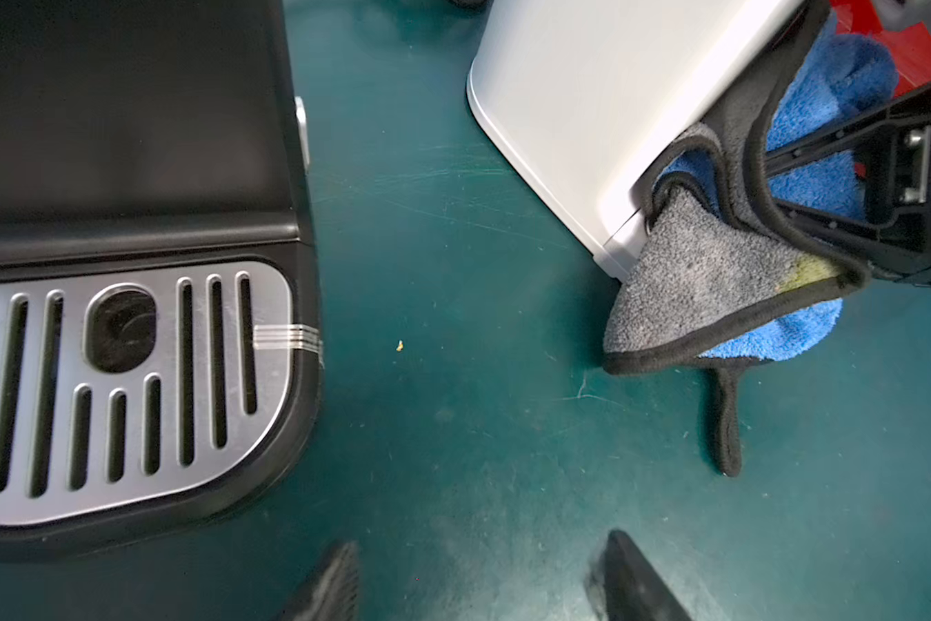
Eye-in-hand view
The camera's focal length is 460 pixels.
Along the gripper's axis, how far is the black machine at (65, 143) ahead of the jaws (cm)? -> 6.4
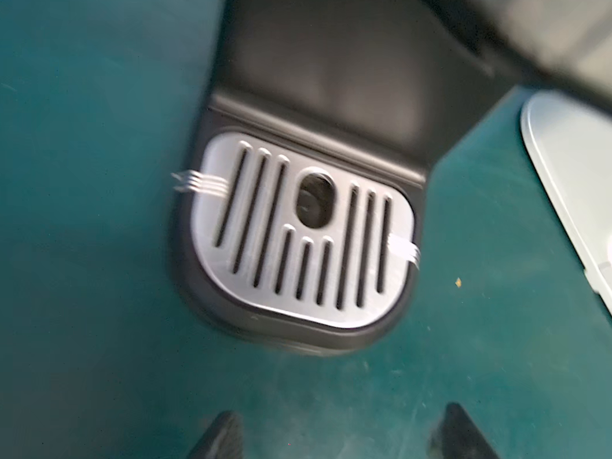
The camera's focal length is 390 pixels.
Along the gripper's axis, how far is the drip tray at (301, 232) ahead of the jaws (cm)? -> 7.9
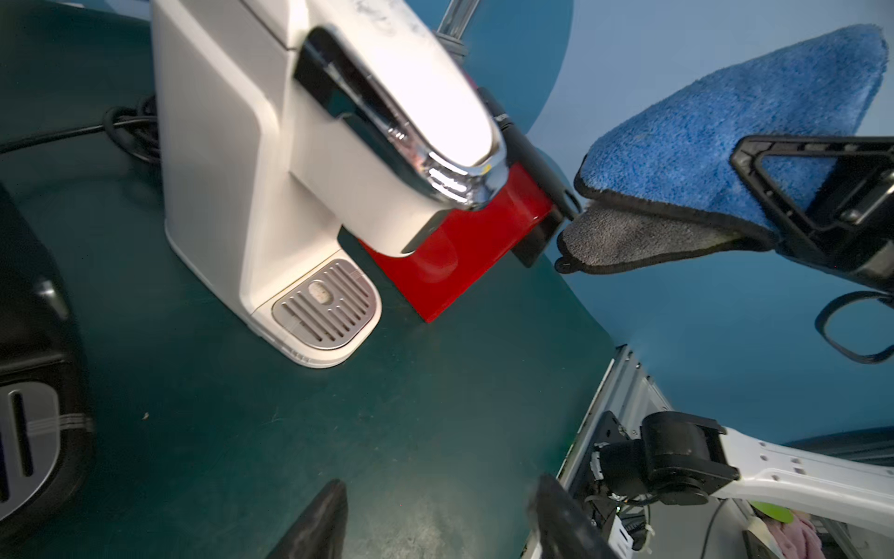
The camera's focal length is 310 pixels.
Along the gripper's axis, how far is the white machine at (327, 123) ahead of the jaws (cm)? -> 11.1
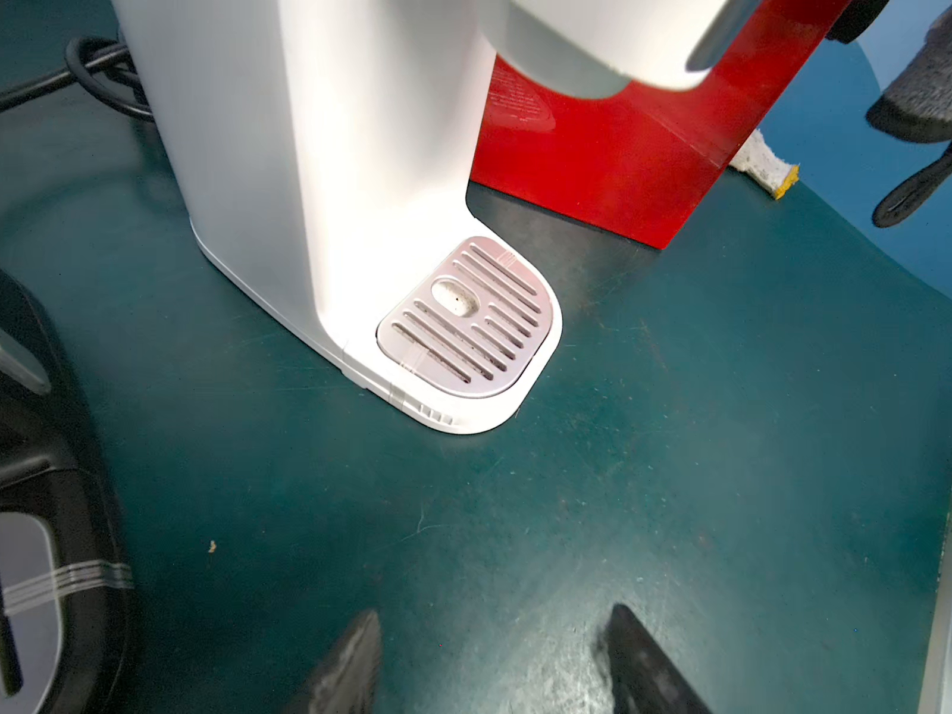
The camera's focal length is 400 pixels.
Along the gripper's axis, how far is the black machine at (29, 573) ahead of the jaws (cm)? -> 2.0
